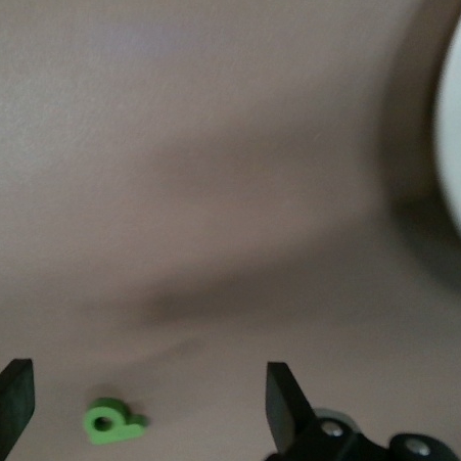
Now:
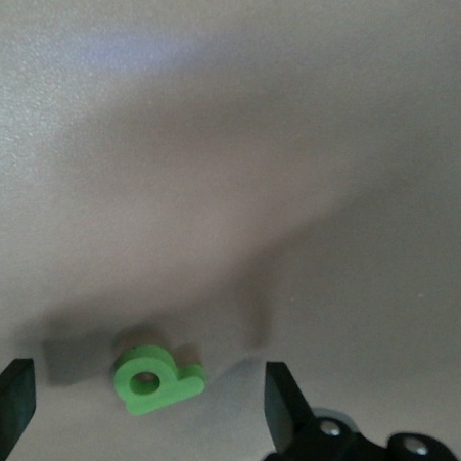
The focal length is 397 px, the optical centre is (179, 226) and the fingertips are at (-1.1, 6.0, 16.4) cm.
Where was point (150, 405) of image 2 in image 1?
[105, 439]
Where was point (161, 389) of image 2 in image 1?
[114, 429]
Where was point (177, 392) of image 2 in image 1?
[125, 432]
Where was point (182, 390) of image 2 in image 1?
[128, 432]
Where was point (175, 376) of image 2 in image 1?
[125, 422]
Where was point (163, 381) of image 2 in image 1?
[116, 424]
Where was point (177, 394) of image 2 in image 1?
[124, 434]
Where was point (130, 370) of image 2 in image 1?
[94, 414]
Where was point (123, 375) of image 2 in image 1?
[89, 417]
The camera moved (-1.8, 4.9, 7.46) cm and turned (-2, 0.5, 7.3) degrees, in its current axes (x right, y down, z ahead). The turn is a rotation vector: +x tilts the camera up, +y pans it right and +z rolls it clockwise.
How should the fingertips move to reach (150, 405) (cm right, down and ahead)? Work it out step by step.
Same point in image 1: (105, 439)
Lens distortion: small, but the shift is too small to rely on once the turn is undone
Depth ≈ 15.3 cm
Right of the camera = (x - centre x) · depth / focal length = (150 - 179) · 15.3 / 397 = -1.1 cm
Down from the camera = (y - centre y) · depth / focal length = (405 - 226) · 15.3 / 397 = 6.9 cm
Offset = (right, down, depth) - fingertips = (-1.1, 6.9, 15.3) - (-1.1, 6.0, 16.4) = (0.0, 0.9, -1.1) cm
Is that point where the fingertips would close? yes
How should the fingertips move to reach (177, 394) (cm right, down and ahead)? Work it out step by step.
Same point in image 1: (124, 434)
Lens distortion: small
Corrected for the turn = (124, 434) rotated by (2, -0.5, -7.3) degrees = (147, 422)
Disparity in x = 147 - 177 = -30 px
Pixels from centre = 147 - 179 = -32 px
Depth = (focal length · move right - pixels from centre · move ahead) / disparity = (397 · (-1.8) - (-32) · 7.46) / (-30) = (-714.6 - (-238.72)) / (-30) = -475.88 / (-30) = 15.9 cm
Right of the camera = (x - centre x) · depth / focal length = (177 - 179) · 15.9 / 397 = -0.1 cm
Down from the camera = (y - centre y) · depth / focal length = (394 - 226) · 15.9 / 397 = 6.7 cm
Offset = (right, down, depth) - fingertips = (-0.1, 6.7, 15.9) - (-1.1, 6.0, 16.4) = (1.0, 0.7, -0.5) cm
Is that point where the fingertips would close? yes
